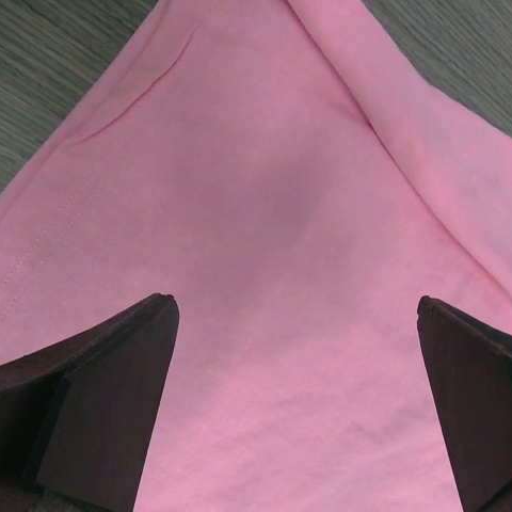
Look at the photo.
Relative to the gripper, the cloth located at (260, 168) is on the left.
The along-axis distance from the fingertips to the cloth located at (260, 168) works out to 0.079 meters.
